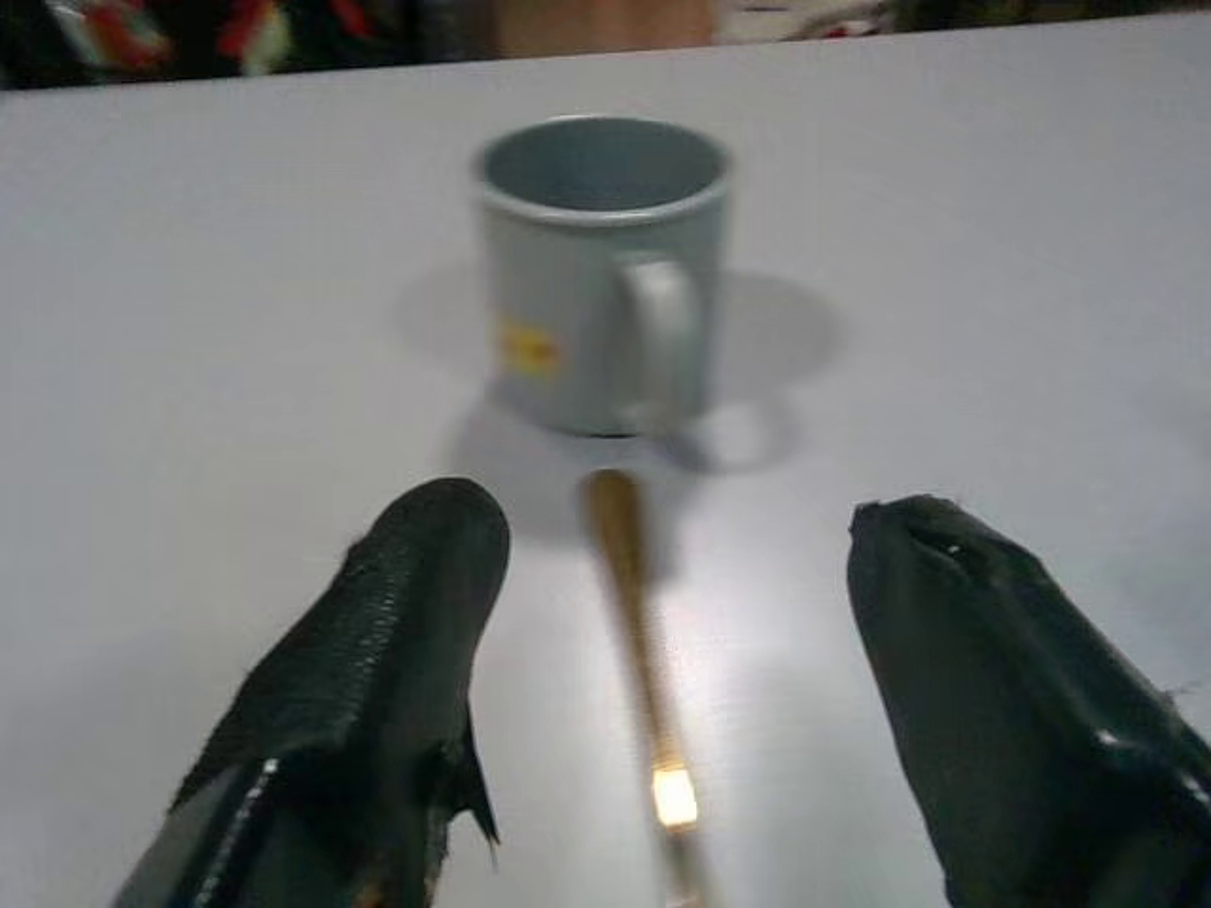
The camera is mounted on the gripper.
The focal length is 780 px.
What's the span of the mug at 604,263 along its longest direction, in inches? Approximately 4 in.
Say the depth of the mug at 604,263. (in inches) Approximately 8 in.
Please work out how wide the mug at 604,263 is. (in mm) Approximately 68 mm.
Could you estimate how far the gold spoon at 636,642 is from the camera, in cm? Approximately 20 cm.
